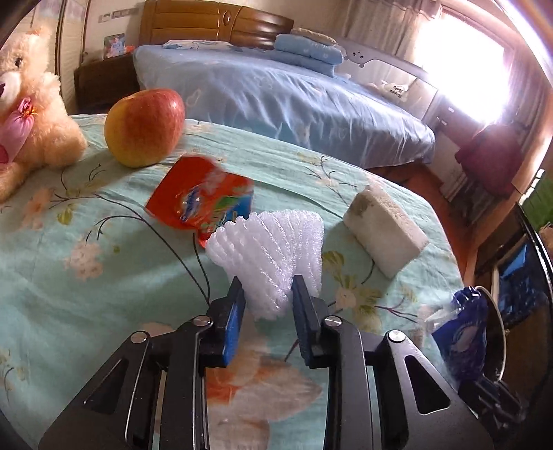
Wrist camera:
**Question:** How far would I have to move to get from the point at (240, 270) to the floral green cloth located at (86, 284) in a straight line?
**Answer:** Around 11.4 cm.

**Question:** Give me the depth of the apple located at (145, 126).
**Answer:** It's about 15.4 cm away.

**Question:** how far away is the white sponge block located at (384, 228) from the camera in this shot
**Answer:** I'd say 16.3 cm.

